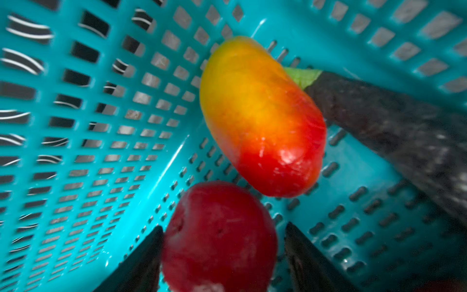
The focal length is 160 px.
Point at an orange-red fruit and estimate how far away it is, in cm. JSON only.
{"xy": [265, 121], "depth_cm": 6.3}
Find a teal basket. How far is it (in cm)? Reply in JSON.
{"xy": [107, 144], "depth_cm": 9.2}
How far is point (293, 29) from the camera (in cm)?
9.5
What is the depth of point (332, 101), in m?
0.074
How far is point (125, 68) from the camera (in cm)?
7.5
